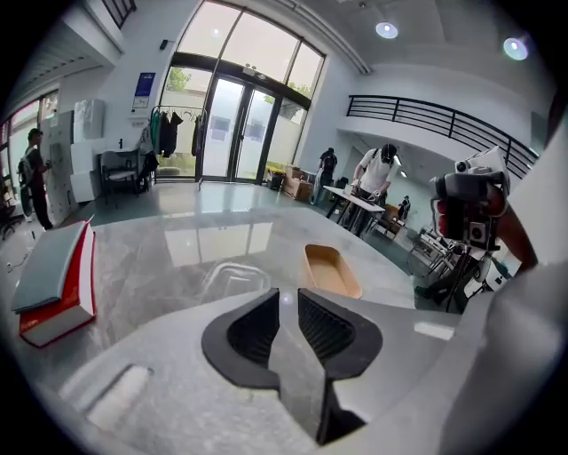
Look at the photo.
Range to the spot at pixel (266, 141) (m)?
3.167 metres
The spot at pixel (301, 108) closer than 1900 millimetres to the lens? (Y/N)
N
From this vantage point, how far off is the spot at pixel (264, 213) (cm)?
56.5 centimetres
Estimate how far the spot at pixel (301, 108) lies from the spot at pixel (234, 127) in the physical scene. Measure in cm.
198.0 centimetres
